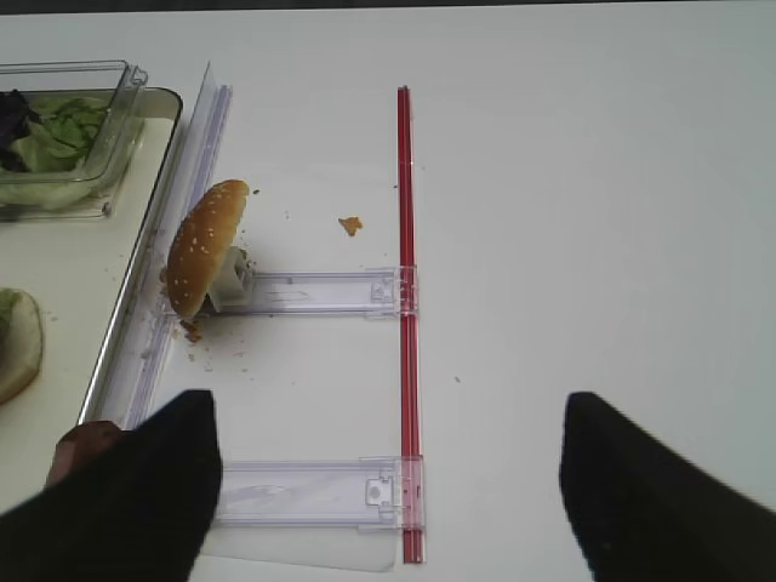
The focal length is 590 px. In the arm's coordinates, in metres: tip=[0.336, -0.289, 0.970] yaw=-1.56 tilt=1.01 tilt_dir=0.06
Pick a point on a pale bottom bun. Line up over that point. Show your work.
Pale bottom bun: pixel (22, 346)
Going straight down, the gripper lands: below the image
Offset right in the image ≈ -0.242 m
Offset up in the image ≈ 0.140 m
Image right, in the arm's axes = (cos(yaw), sin(yaw)) = (cos(-1.56), sin(-1.56)) = (0.011, -1.000)
Image up, in the arm's axes = (-sin(yaw), cos(yaw)) = (1.000, 0.011)
Move = offset right × image right + offset up × image up = -0.242 × (0.011, -1.000) + 0.140 × (1.000, 0.011) = (0.137, 0.244) m
Goal = tip + move = (0.336, -0.289) + (0.137, 0.244) = (0.473, -0.045) m
Length of the move = √(0.137² + 0.244²) = 0.280 m
Already lined up (within 0.02 m)? 0.280 ≥ 0.02, so no
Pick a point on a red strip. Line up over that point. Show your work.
Red strip: pixel (410, 423)
Going straight down, the gripper lands: below the image
Offset right in the image ≈ -0.001 m
Offset up in the image ≈ 0.092 m
Image right, in the arm's axes = (cos(yaw), sin(yaw)) = (cos(-1.56), sin(-1.56)) = (0.011, -1.000)
Image up, in the arm's axes = (-sin(yaw), cos(yaw)) = (1.000, 0.011)
Move = offset right × image right + offset up × image up = -0.001 × (0.011, -1.000) + 0.092 × (1.000, 0.011) = (0.092, 0.002) m
Goal = tip + move = (0.336, -0.289) + (0.092, 0.002) = (0.428, -0.287) m
Length of the move = √(0.092² + 0.002²) = 0.092 m
Already lined up (within 0.02 m)? 0.092 ≥ 0.02, so no
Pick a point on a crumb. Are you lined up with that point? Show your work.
Crumb: pixel (352, 224)
Going straight down, the gripper lands: below the image
Offset right in the image ≈ -0.042 m
Offset up in the image ≈ 0.250 m
Image right, in the arm's axes = (cos(yaw), sin(yaw)) = (cos(-1.56), sin(-1.56)) = (0.011, -1.000)
Image up, in the arm's axes = (-sin(yaw), cos(yaw)) = (1.000, 0.011)
Move = offset right × image right + offset up × image up = -0.042 × (0.011, -1.000) + 0.250 × (1.000, 0.011) = (0.250, 0.045) m
Goal = tip + move = (0.336, -0.289) + (0.250, 0.045) = (0.586, -0.244) m
Length of the move = √(0.250² + 0.045²) = 0.254 m
Lined up (within 0.02 m)? 0.254 ≥ 0.02, so no
